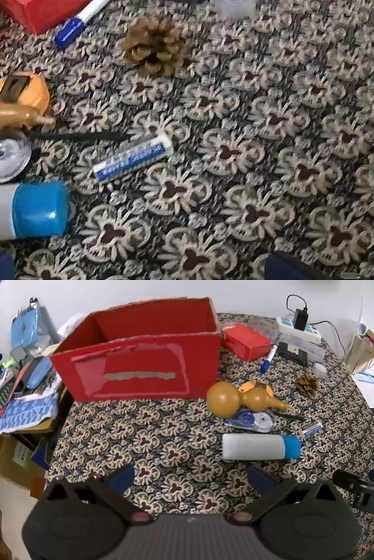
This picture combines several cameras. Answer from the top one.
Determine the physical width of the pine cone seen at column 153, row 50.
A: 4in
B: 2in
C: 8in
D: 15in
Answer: B
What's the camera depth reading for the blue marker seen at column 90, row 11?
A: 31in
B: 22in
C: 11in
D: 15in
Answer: D
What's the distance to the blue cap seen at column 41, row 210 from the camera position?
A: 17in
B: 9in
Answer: B
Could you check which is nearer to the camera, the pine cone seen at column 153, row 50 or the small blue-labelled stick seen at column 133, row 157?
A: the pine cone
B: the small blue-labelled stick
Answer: B
